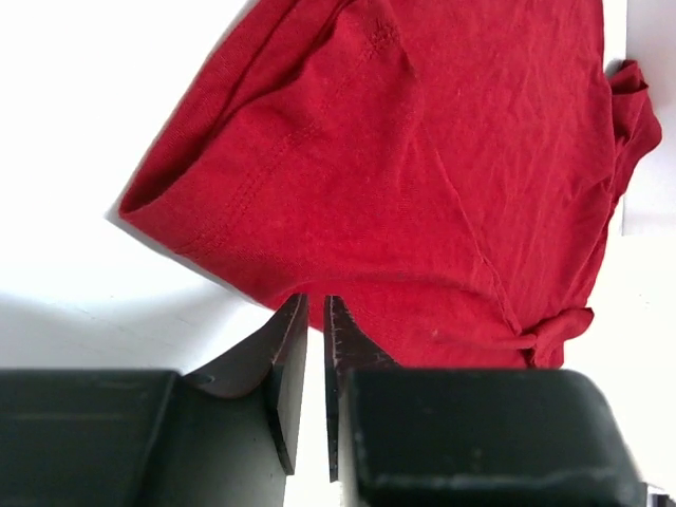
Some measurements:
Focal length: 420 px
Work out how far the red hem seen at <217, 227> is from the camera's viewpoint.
The depth is 5.7 in.
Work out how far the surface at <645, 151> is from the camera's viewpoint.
The depth is 20.6 in.
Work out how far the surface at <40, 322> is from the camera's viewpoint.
The depth is 4.6 in.
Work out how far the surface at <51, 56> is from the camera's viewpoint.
The depth is 4.1 in.
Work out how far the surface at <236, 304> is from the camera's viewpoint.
The depth is 6.5 in.
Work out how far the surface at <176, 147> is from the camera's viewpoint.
The depth is 5.2 in.
